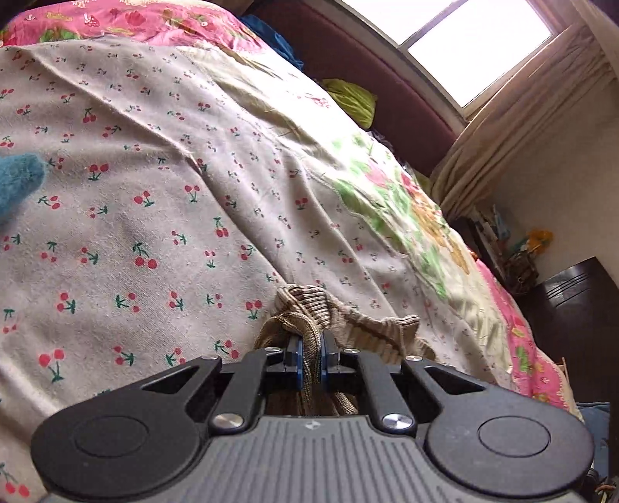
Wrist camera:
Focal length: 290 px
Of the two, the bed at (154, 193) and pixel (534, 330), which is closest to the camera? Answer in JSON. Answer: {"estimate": "bed at (154, 193)"}
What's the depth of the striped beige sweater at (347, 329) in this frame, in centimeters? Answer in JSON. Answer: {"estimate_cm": 25.4}
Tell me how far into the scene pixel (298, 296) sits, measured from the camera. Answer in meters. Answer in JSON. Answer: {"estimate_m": 0.232}
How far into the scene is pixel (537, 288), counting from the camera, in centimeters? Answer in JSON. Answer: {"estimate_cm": 120.7}
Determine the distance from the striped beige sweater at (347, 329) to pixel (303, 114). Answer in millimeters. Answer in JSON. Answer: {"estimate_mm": 501}
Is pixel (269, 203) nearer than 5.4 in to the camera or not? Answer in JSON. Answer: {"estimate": false}
